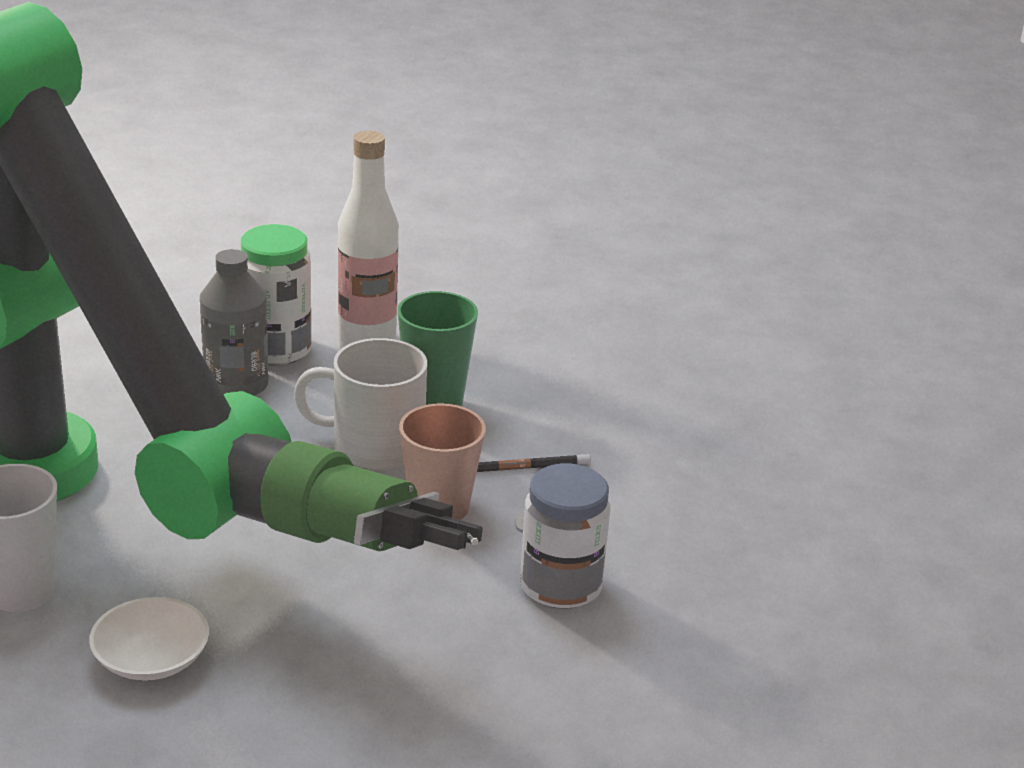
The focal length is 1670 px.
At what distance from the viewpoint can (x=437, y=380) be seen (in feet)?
5.145

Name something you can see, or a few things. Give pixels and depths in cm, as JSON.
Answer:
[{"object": "mug", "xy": [370, 405], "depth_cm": 149.4}, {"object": "bowl", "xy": [149, 638], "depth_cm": 131.1}]

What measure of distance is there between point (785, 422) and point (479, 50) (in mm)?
1023

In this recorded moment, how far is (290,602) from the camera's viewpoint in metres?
1.363

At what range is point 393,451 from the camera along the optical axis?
4.996 feet

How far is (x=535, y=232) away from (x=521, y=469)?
0.489 metres

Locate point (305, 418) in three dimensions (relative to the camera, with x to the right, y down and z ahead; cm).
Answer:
(-19.2, 3.2, 155.0)

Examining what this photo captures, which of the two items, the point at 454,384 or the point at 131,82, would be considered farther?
the point at 131,82

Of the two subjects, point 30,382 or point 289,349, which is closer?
point 30,382

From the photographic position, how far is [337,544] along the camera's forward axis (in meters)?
1.432

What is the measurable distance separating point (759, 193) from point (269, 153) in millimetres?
618

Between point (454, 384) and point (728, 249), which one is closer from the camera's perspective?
point (454, 384)

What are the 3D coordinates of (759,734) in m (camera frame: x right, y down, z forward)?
(0.187, 0.265, 1.262)

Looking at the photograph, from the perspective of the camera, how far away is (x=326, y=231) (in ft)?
6.335

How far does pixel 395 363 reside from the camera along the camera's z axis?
156.3cm

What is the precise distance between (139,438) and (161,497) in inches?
9.96

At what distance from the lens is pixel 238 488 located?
4.211 feet

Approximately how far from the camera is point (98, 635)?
1.288 m
